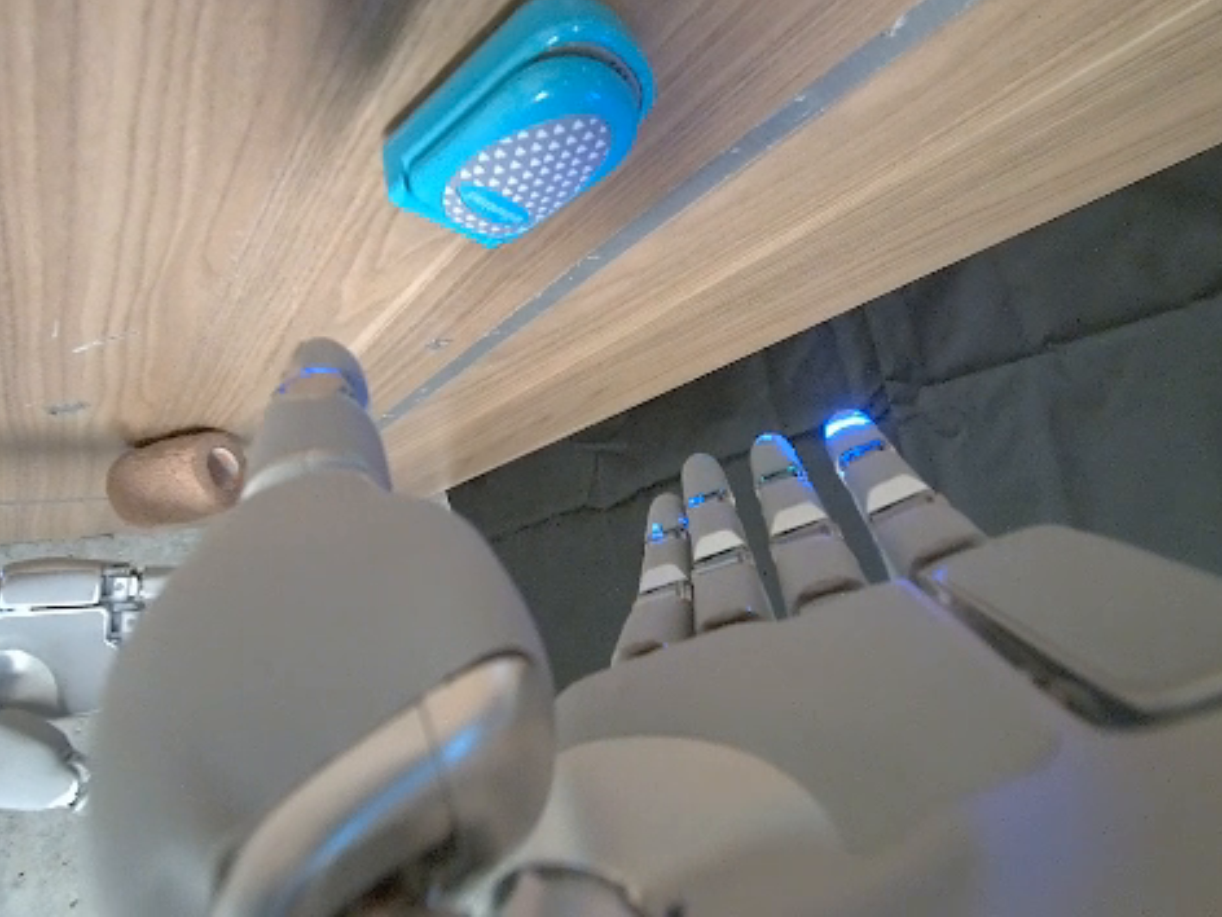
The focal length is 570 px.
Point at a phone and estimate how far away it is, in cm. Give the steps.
Location: (513, 120)
Edge pixels: (430, 220), (627, 29)
Apparent size = √((627 - 430)² + (220 - 29)²) = 274 px
Real size ≈ 8.2 cm
Depth = focal length · real size / apparent size = 570 · 8.2 / 274 = 17.1 cm
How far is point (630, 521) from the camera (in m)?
0.79
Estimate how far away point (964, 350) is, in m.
0.49
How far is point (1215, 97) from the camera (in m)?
0.28
